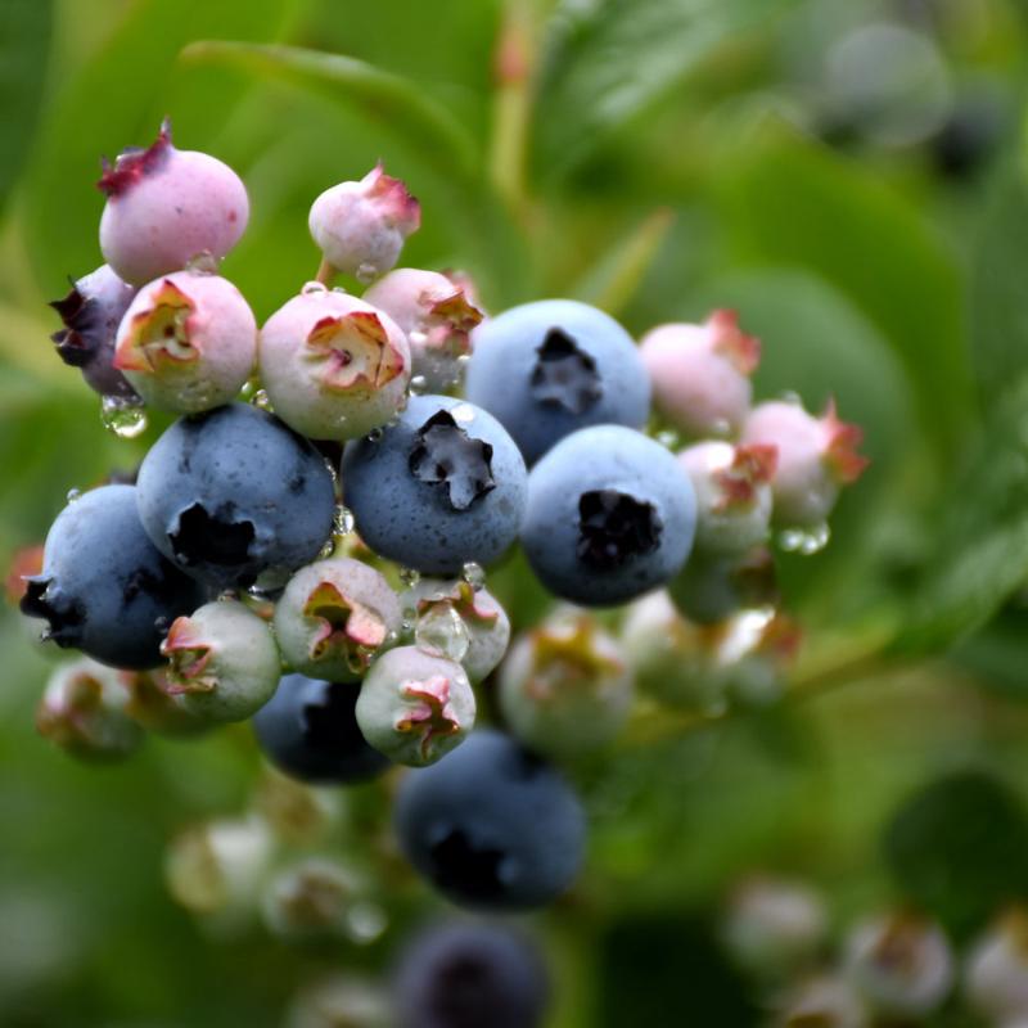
Operator: Find the depth of the blueberry at pixel (234, 496). Measure in millimeters. A rough figure will do.
Robot: around 157 mm
Operator: open gripper how much for the blueberry cluster at pixel (407, 523), in millimeters? A rough figure will do.
Robot: around 55 mm
Operator: Give the 3D distance separating the blueberry cluster at pixel (407, 523) and the unripe pink berry at pixel (168, 210). Measure in millimeters. A rough figure will do.
Robot: around 27 mm
Operator: Would the unripe pink berry at pixel (168, 210) make it through a 30 mm-wide passage? Answer yes or no.
Robot: yes
